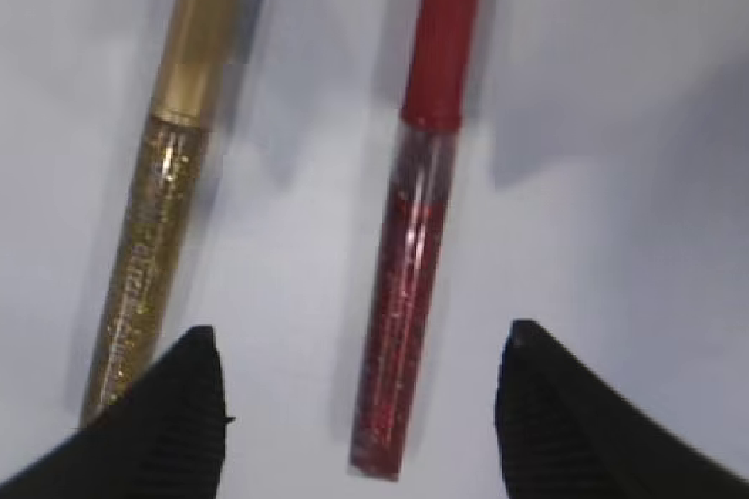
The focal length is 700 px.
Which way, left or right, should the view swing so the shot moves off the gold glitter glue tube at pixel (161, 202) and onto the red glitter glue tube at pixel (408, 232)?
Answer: right
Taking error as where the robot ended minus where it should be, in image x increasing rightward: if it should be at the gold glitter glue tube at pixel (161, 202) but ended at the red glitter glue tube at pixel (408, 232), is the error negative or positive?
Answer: positive
